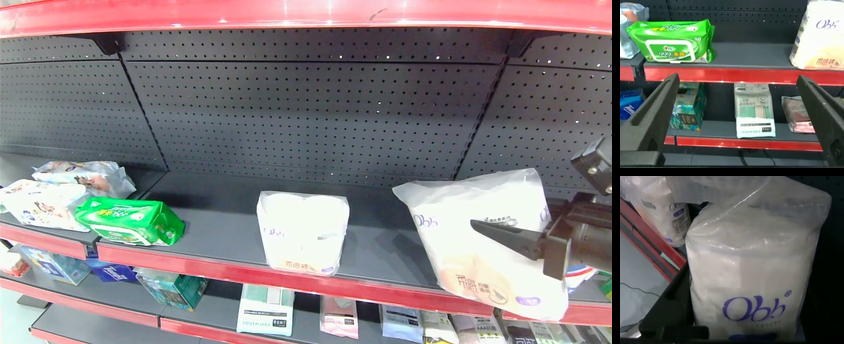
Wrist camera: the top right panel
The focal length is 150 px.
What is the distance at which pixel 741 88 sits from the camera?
2.449 feet

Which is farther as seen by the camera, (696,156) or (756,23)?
(696,156)

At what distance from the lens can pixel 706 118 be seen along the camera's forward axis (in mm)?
745

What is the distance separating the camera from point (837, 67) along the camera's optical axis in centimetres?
41.9

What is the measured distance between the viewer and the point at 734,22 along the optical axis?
0.63 meters

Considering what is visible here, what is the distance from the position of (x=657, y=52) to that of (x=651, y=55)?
2.8 cm

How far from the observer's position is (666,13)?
60.4cm

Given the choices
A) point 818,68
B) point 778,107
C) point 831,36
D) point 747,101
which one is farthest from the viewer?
point 778,107

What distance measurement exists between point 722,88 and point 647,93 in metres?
0.38

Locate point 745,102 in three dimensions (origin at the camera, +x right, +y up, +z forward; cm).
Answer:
(6.1, -8.6, 70.4)

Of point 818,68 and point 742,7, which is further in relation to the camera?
point 742,7

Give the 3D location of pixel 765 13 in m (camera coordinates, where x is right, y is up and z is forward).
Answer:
(0.127, 0.272, 0.604)

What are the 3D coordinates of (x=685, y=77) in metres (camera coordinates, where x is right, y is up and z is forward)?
(-0.126, 0.017, 0.421)

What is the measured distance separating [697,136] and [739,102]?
23.6 centimetres

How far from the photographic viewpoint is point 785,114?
0.78m

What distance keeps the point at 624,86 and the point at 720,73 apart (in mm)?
584

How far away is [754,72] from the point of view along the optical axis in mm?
419

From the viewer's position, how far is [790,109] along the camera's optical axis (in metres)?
0.76

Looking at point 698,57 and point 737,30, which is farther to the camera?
point 737,30

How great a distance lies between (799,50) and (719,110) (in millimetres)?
498

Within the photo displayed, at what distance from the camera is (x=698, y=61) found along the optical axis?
41.9 cm

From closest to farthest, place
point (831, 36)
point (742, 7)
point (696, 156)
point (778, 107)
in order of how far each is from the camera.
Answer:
point (831, 36) → point (742, 7) → point (778, 107) → point (696, 156)

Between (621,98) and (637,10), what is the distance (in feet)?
1.25
